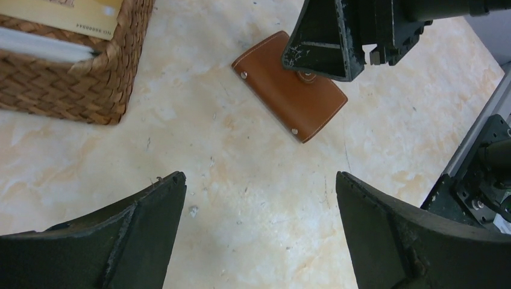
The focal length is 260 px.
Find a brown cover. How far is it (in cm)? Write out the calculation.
Pixel: (304, 99)
Edge pixels: (254, 46), (326, 122)
Size in the image = sqrt((326 - 254)^2 + (122 - 46)^2) = 105 px
Actual size: about 10.4 cm
Depth = focal length * actual size / size in the image = 260 * 10.4 / 105 = 25.8 cm
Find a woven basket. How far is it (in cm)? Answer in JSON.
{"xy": [79, 91], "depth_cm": 15.0}
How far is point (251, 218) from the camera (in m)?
0.224
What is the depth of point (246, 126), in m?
0.246
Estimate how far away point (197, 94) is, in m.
0.235
